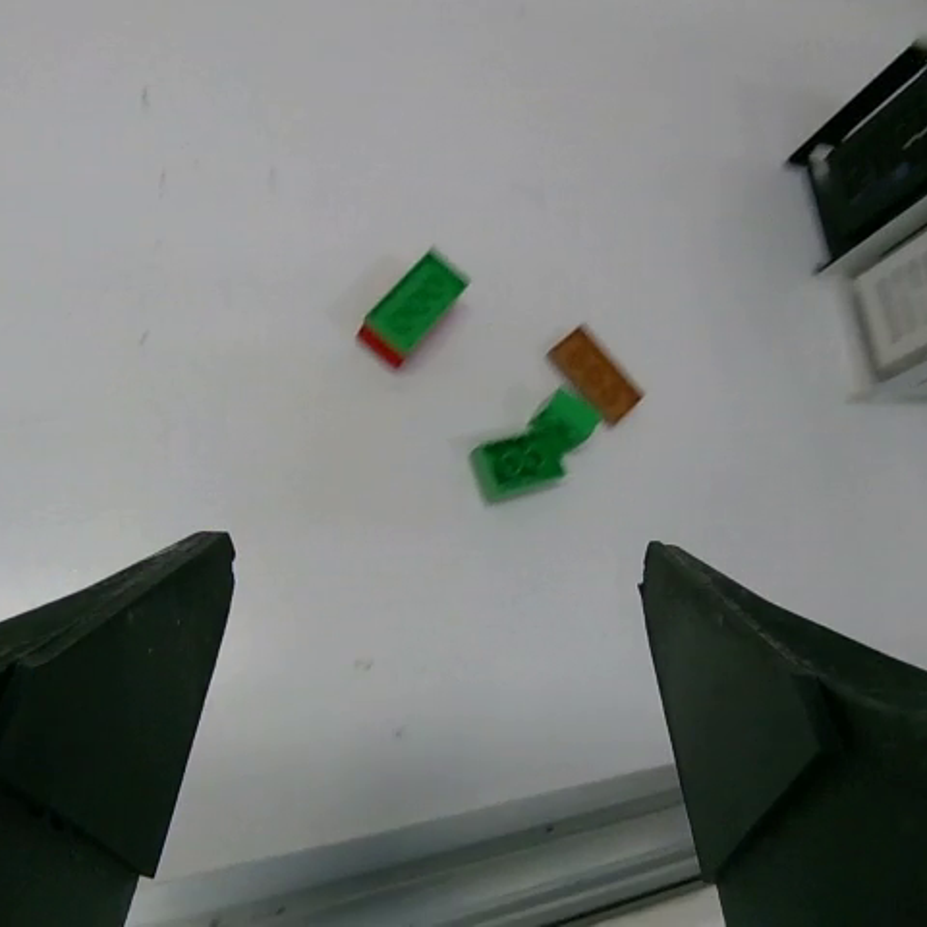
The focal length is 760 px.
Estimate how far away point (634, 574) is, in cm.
46.7
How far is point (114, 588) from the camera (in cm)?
11.2
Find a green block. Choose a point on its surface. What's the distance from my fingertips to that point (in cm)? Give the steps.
Where the fingertips would meet: pixel (432, 555), depth ≈ 14.9 cm
Green block: pixel (410, 309), depth ≈ 43.4 cm
Forward = object depth - fingertip depth = 43.4 - 14.9 = 28.5 cm
Right of the fingertips ≈ -2.4 cm
Down from the fingertips ≈ -10.9 cm
Total distance = √(forward² + right² + down²) = √(28.5² + (-2.4)² + (-10.9)²) = 30.6 cm
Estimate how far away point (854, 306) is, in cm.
58.6
